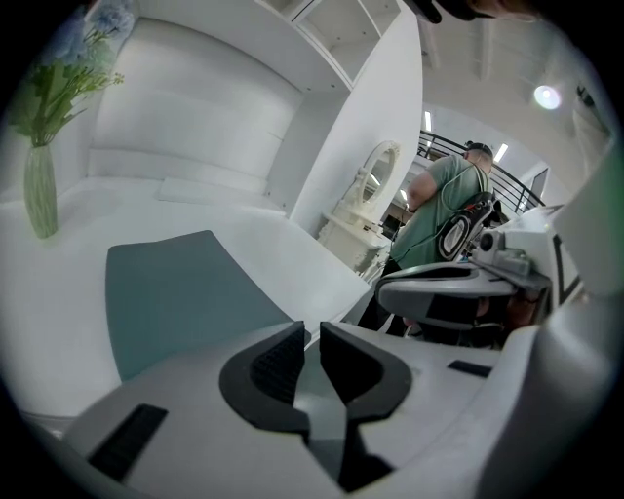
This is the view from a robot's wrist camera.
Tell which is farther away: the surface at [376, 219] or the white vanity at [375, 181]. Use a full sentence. Comparing the surface at [376, 219] with the white vanity at [375, 181], the object at greater depth is the surface at [376, 219].
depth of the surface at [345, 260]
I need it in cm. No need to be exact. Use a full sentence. The estimated depth of the surface at [345, 260] from the camera is 101 cm.
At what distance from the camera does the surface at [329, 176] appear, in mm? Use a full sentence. In camera coordinates, the surface at [329, 176] has a depth of 888 mm.
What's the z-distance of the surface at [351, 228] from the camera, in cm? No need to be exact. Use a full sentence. The z-distance from the camera to the surface at [351, 228] is 105 cm.
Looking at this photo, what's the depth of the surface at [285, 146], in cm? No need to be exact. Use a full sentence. The depth of the surface at [285, 146] is 55 cm.
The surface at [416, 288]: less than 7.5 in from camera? Yes.
